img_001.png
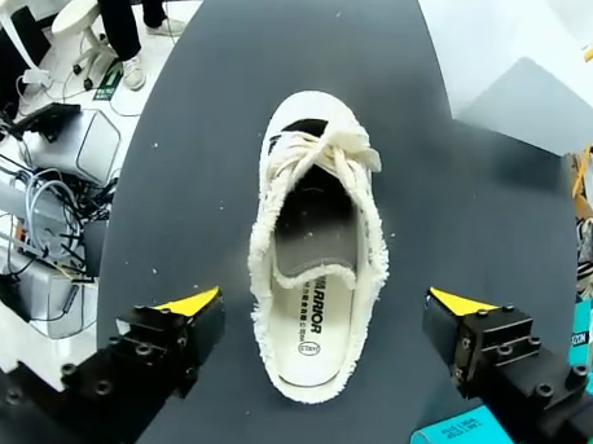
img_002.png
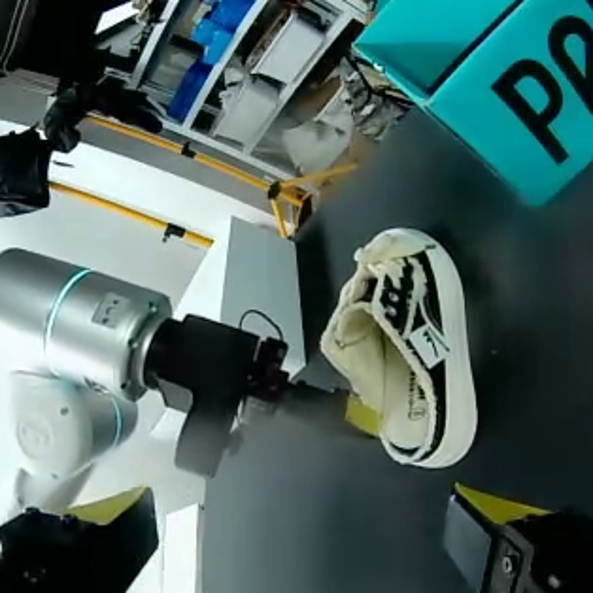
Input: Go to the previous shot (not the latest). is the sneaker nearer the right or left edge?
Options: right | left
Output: left
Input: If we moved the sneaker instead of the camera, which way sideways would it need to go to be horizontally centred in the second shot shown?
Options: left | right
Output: left
